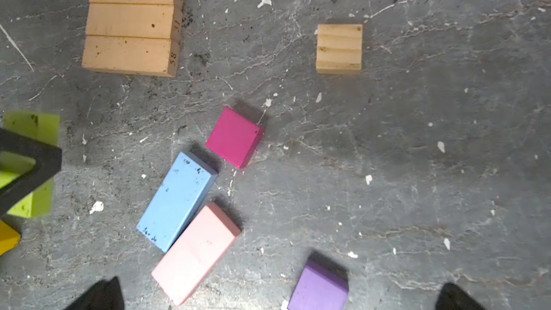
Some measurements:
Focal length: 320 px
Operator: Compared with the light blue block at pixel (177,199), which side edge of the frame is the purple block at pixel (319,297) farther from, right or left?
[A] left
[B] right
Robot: A
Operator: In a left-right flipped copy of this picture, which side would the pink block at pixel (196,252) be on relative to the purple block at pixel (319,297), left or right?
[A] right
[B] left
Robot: A
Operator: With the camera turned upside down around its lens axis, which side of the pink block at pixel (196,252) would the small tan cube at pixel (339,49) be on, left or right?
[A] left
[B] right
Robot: A
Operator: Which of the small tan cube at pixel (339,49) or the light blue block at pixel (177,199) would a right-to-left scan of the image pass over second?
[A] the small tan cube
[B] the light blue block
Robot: B
